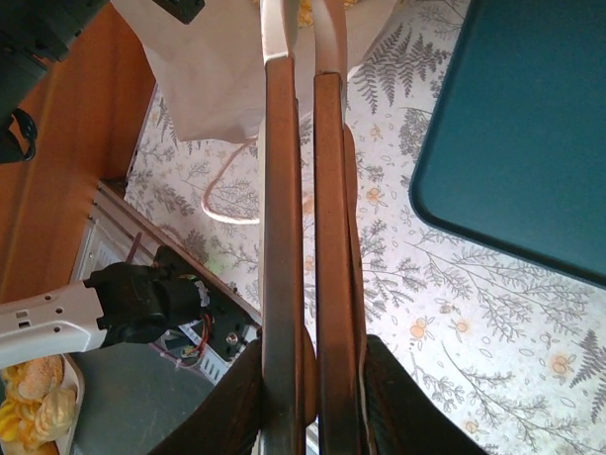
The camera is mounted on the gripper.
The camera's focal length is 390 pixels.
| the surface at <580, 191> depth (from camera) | 11.6 inches |
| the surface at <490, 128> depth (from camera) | 13.0 inches |
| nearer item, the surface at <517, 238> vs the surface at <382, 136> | The surface at <517, 238> |
